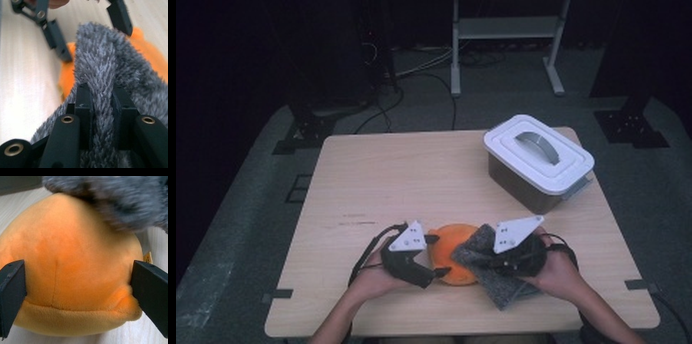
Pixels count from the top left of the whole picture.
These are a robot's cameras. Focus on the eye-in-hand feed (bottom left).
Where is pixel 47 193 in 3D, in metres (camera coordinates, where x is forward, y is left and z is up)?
(0.307, 0.074, 0.134)

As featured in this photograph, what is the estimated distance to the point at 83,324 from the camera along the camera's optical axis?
0.09m

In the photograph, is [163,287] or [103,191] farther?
[103,191]

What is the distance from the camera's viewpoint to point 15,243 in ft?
0.29

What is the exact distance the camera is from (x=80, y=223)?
8.7 centimetres

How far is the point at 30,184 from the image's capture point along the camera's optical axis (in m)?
0.30

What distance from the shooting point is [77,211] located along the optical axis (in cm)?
8.8

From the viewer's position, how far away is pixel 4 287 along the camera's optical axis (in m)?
0.06

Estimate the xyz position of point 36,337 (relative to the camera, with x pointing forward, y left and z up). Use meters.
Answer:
(0.150, 0.047, -0.076)

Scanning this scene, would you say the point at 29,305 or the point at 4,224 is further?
the point at 4,224

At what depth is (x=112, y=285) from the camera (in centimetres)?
9.0

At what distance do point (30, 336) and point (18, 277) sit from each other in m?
0.10

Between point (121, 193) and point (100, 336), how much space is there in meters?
0.13

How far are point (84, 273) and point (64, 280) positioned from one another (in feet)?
0.04

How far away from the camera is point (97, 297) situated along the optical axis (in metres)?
0.09

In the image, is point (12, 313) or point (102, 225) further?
point (102, 225)

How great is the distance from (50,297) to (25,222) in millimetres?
46
